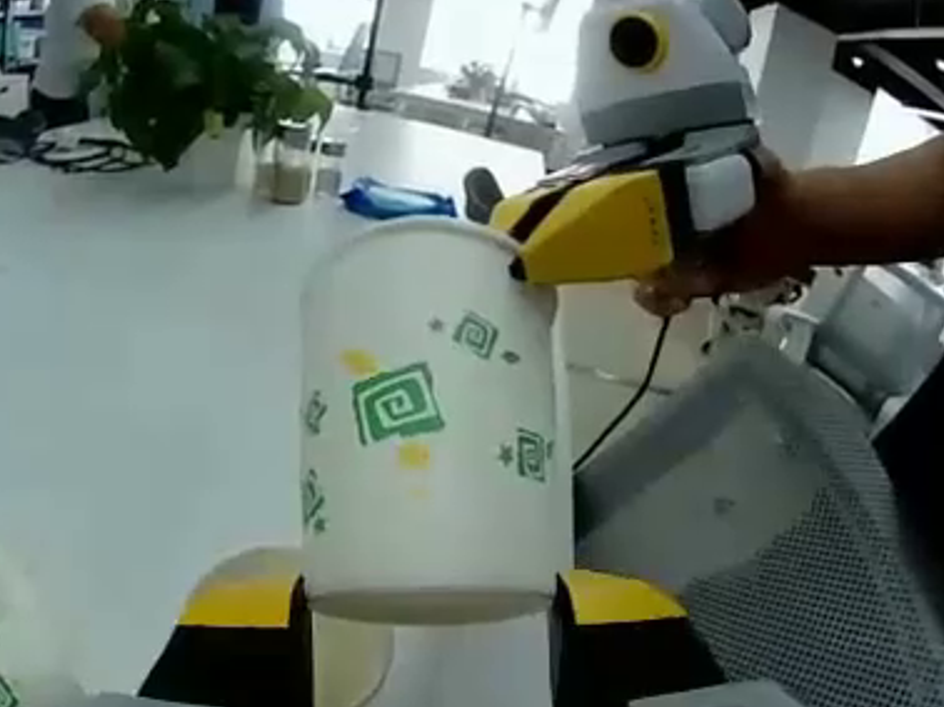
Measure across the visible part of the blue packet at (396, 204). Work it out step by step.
True size: about 17.1 cm
Edge pixels: (344, 192), (451, 217)
Apparent size = sqrt((451 - 344)^2 + (217 - 192)^2) = 110 px
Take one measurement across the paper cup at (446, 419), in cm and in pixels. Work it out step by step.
True size: about 5.7 cm
Edge pixels: (303, 425), (555, 416)
Apparent size = sqrt((555 - 303)^2 + (425 - 416)^2) = 252 px
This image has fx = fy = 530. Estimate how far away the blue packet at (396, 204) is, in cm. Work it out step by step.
Depth = focal length * true size / apparent size = 530 * 17.1 / 110 = 82.4 cm
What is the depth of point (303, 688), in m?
0.073
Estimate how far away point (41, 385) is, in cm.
32.8
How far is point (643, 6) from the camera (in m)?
0.179
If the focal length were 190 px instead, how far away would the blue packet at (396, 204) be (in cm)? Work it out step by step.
Depth = focal length * true size / apparent size = 190 * 17.1 / 110 = 29.5 cm
